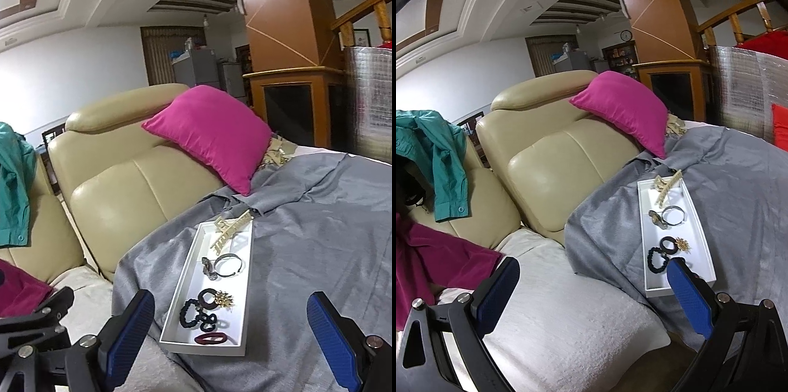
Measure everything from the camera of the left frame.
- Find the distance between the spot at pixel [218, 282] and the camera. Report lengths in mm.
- 455 mm
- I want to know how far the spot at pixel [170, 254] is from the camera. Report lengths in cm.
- 58 cm
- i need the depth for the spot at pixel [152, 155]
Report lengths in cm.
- 75 cm
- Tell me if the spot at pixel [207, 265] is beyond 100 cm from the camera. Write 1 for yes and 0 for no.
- 0
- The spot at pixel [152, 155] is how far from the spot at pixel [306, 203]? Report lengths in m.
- 0.50 m
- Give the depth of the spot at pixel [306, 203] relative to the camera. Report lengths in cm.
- 66 cm
